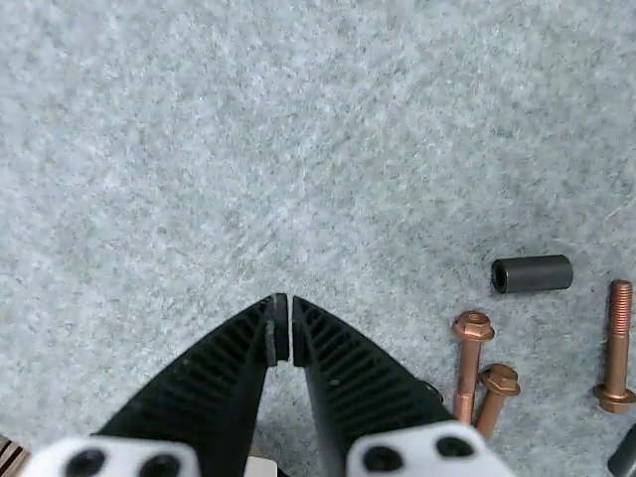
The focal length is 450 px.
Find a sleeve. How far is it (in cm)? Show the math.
Location: (532, 273)
Opposite edges: (530, 256), (533, 292)
Size in pixels = √((533 - 530)² + (292 - 256)²) = 36 px
Physical size ≈ 1.7 cm
Distance from the camera = focal length · physical size / size in pixels = 450 · 1.7 / 36 = 21.2 cm
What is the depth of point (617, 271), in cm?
23.4
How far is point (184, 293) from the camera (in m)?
0.222
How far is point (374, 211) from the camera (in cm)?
21.3
